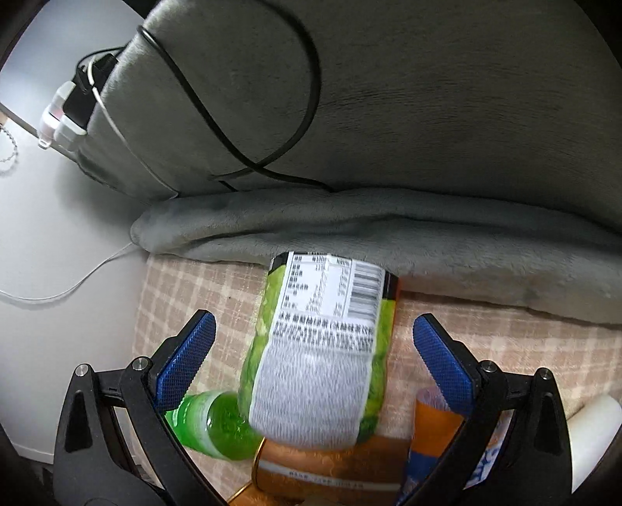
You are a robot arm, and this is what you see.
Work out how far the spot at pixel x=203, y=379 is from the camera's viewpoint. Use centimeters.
It's about 20.3 cm away.
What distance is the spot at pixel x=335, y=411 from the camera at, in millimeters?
Somewhere near 82 mm.
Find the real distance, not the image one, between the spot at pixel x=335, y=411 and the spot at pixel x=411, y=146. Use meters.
About 0.113 m, straight-line.
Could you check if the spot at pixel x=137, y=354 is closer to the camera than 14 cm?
Nope.
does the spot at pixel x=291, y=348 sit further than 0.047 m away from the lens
Yep.
